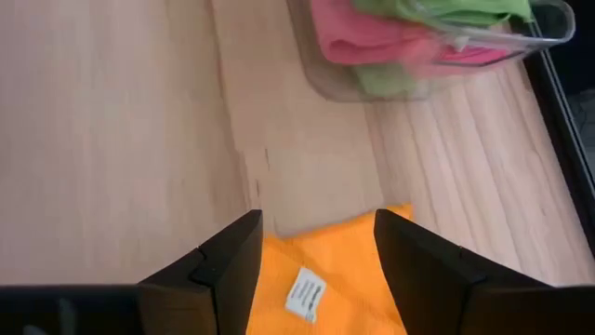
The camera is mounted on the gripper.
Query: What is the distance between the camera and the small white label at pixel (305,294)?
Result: Roughly 19.7 cm
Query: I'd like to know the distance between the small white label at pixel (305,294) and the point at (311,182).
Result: Roughly 7.7 cm
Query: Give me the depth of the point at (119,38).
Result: Roughly 18.9 cm
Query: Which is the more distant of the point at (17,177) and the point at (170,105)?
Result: The point at (170,105)
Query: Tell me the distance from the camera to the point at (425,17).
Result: Roughly 19.5 cm
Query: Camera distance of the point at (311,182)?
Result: Roughly 22.1 cm
